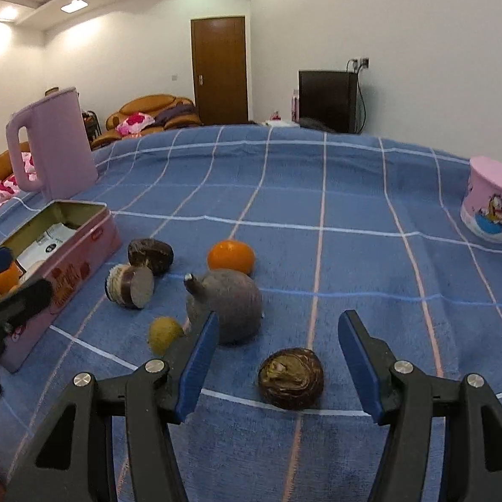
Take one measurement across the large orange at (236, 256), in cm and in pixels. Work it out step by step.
Real span: about 3.7 cm
Edges: (208, 252), (254, 259)
Apparent span = sqrt((254 - 208)^2 + (259 - 252)^2) = 47 px
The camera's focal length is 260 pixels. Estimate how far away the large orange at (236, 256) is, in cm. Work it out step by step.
Depth = focal length * real span / apparent span = 260 * 3.7 / 47 = 20.5 cm
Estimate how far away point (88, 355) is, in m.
0.14
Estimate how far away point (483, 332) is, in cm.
15.2
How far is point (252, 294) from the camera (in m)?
0.15
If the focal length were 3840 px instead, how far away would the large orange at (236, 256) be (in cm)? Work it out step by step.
Depth = focal length * real span / apparent span = 3840 * 3.7 / 47 = 302.3 cm
